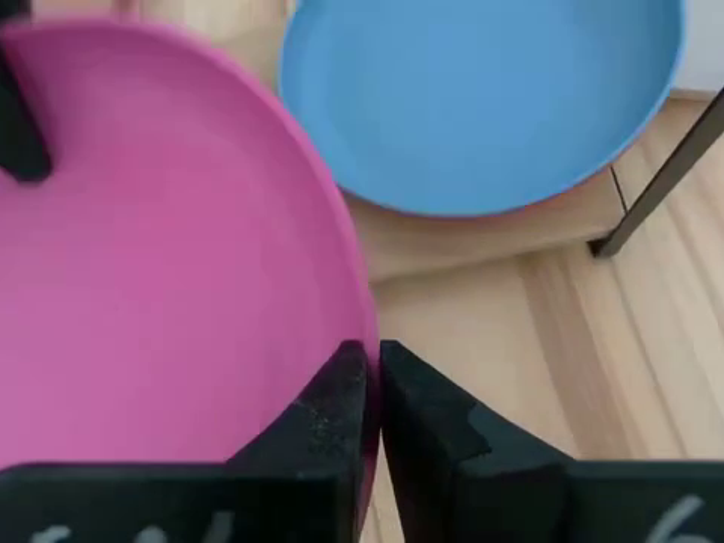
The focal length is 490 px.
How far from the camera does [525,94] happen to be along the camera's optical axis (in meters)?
0.271

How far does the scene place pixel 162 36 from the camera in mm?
131

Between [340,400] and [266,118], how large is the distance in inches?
3.28

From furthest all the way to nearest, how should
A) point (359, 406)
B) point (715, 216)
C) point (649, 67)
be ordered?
point (715, 216) → point (649, 67) → point (359, 406)

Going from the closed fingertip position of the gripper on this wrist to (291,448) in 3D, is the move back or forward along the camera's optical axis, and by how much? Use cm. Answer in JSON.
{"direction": "back", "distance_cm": 4.9}

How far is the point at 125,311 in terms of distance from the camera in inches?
5.96

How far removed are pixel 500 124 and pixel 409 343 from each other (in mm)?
136

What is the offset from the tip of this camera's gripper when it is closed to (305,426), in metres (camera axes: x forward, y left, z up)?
(-0.043, 0.011, -0.002)

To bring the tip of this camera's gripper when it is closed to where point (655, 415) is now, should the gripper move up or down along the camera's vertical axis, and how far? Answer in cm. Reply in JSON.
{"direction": "down", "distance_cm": 5.7}

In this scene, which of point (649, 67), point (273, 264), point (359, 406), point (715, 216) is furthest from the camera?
point (715, 216)

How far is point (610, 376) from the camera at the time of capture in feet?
0.911

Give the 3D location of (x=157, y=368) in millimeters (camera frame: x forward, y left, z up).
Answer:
(146, 63, -30)

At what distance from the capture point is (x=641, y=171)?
1.005ft

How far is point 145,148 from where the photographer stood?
0.149m

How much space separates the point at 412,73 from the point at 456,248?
106 millimetres

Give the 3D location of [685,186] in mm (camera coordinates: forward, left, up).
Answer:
(297, -188, 50)

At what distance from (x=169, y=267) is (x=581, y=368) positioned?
9.15 inches

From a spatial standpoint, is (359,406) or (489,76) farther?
(489,76)

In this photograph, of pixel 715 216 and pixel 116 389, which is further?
pixel 715 216

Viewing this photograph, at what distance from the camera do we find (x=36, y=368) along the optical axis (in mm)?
152

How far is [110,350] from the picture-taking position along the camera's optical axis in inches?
5.91

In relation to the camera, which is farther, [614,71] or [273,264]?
[614,71]

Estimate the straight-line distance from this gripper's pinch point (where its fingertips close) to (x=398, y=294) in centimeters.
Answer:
20.7

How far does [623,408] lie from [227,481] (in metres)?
0.288

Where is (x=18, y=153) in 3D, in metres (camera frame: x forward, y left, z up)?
(0.149, 0.110, 0.038)

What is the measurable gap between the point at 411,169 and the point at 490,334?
0.359ft

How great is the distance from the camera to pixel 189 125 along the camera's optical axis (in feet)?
0.468
